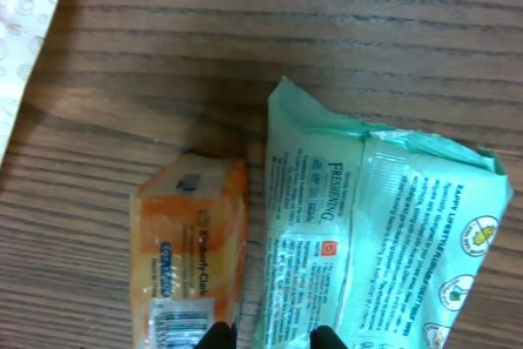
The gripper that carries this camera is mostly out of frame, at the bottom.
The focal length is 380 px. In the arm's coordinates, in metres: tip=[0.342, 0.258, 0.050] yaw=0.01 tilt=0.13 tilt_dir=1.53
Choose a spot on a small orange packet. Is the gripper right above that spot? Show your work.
Small orange packet: at (189, 209)
Going straight down, the gripper lands at: (275, 281)
Offset right in the picture: about -0.021 m
Offset up in the picture: about 0.034 m
Picture right, in the arm's axes = (cos(yaw), sin(yaw)) = (cos(0.01), sin(0.01)) = (1.000, 0.010)
Picture up, in the arm's axes = (-sin(yaw), cos(yaw)) = (-0.010, 1.000)
Move = offset right * picture right + offset up * picture up = -0.021 * (1.000, 0.010) + 0.034 * (-0.010, 1.000) = (-0.021, 0.034) m
Target = tip + move = (0.342, 0.258) + (-0.021, 0.034) = (0.321, 0.292) m
Length of the move = sqrt((-0.021)^2 + 0.034^2) = 0.040 m
Lined up (within 0.02 m)? 0.040 >= 0.02, so no
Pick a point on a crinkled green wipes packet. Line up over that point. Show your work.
Crinkled green wipes packet: at (388, 199)
Going straight down, the gripper lands at: (275, 281)
Offset right in the picture: about 0.032 m
Offset up in the picture: about 0.031 m
Picture right, in the arm's axes = (cos(yaw), sin(yaw)) = (cos(0.01), sin(0.01)) = (1.000, 0.010)
Picture up, in the arm's axes = (-sin(yaw), cos(yaw)) = (-0.010, 1.000)
Move = offset right * picture right + offset up * picture up = 0.032 * (1.000, 0.010) + 0.031 * (-0.010, 1.000) = (0.032, 0.031) m
Target = tip + move = (0.342, 0.258) + (0.032, 0.031) = (0.374, 0.289) m
Length of the move = sqrt(0.032^2 + 0.031^2) = 0.045 m
Lined up before the move (within 0.02 m)? 0.045 >= 0.02, so no
